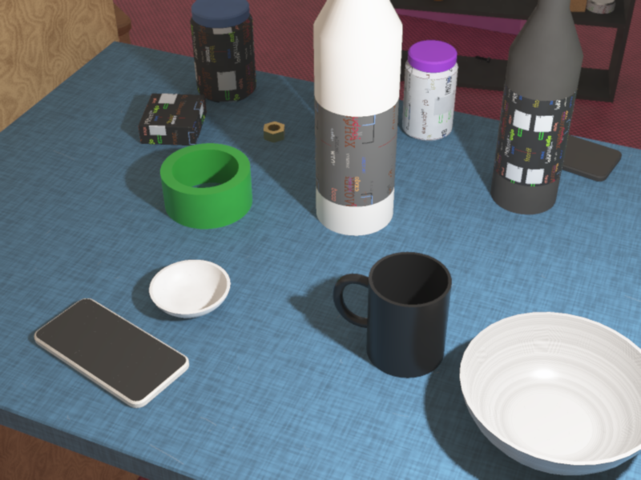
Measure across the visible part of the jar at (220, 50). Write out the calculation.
True size ≈ 7.8 cm
Edges: (193, 52), (253, 49)
Apparent size = √((253 − 193)² + (52 − 49)²) = 60 px
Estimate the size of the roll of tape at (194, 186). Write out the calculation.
True size ≈ 9.8 cm
Edges: (163, 189), (251, 183)
Apparent size = √((251 − 163)² + (189 − 183)²) = 88 px
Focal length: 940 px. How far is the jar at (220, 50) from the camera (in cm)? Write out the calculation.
Distance from the camera = focal length × true size ÷ apparent size = 940 × 7.8 ÷ 60 = 122.2 cm
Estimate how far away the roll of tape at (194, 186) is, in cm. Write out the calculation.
Distance from the camera = focal length × true size ÷ apparent size = 940 × 9.8 ÷ 88 = 104.7 cm
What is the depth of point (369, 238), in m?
1.038
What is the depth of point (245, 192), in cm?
105.7
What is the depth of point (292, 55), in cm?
318.7
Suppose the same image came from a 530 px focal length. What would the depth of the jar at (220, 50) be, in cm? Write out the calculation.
Distance from the camera = focal length × true size ÷ apparent size = 530 × 7.8 ÷ 60 = 68.9 cm
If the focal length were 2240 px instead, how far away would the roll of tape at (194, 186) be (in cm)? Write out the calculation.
Distance from the camera = focal length × true size ÷ apparent size = 2240 × 9.8 ÷ 88 = 249.5 cm
